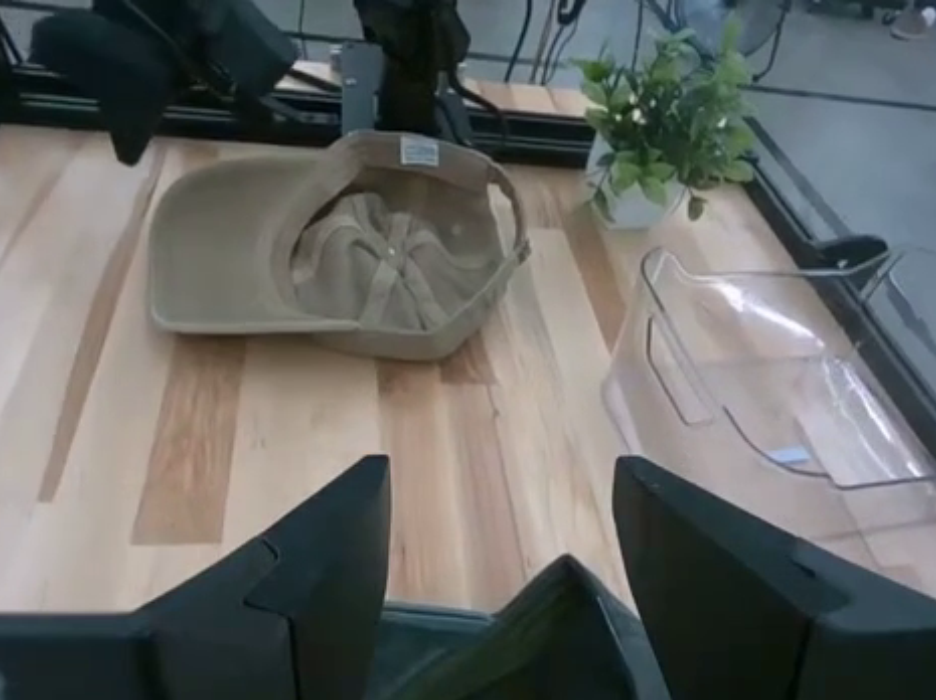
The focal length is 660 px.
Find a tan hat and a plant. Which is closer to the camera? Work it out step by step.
Tan hat: pixel (339, 244), depth ~ 47.9 cm
Plant: pixel (669, 111), depth ~ 52.9 cm
Compare the depths: 47.9 < 52.9
Closer to the camera: tan hat
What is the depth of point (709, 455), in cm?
44.3
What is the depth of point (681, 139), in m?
0.53
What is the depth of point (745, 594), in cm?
6.8
